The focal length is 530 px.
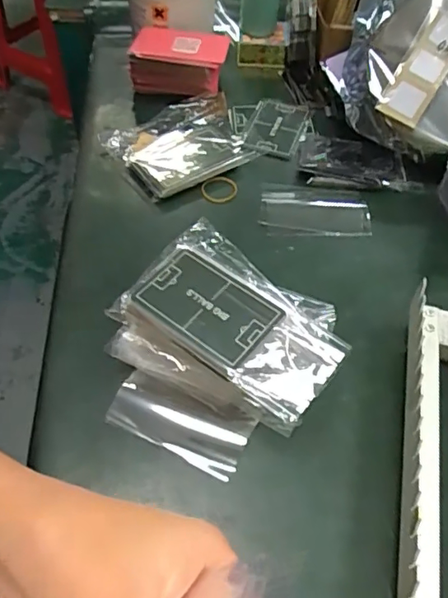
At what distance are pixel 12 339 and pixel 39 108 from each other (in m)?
0.960

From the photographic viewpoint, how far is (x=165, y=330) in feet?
1.091

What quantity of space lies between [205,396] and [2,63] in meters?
1.945

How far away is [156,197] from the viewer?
0.459 m

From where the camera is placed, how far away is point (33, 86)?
1.869m

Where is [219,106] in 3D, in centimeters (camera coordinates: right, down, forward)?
(-0.5, -20.0, 54.4)

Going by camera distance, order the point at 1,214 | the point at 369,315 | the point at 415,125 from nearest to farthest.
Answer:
the point at 369,315 < the point at 415,125 < the point at 1,214

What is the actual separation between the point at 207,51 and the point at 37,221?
1.072 metres

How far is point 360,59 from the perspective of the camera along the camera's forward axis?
498mm

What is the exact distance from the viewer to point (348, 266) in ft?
1.394

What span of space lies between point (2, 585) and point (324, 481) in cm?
18.1

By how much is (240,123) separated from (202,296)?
0.263 meters

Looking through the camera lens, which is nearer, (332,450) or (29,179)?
(332,450)

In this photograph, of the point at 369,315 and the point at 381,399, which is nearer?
the point at 381,399

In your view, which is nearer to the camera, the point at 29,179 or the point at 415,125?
the point at 415,125

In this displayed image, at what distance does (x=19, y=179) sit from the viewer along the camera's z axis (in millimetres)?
1585

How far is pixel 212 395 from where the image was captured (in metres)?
0.345

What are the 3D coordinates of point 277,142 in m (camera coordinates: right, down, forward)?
(0.052, -0.153, 0.514)

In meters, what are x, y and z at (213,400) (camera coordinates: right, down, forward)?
(-0.007, 0.065, 0.344)

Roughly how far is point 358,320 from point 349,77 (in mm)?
261

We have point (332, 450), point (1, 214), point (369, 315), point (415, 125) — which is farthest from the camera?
point (1, 214)

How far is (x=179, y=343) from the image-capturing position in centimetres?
33.4

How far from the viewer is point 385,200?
0.478 metres
